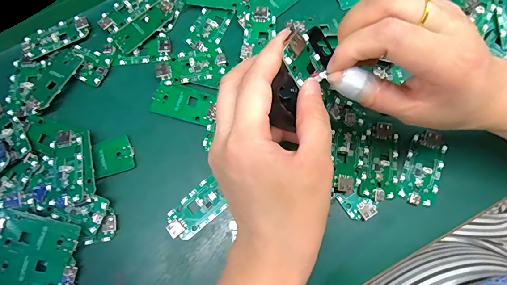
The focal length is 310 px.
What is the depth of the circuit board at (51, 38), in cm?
29.9
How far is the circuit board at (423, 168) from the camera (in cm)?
26.5
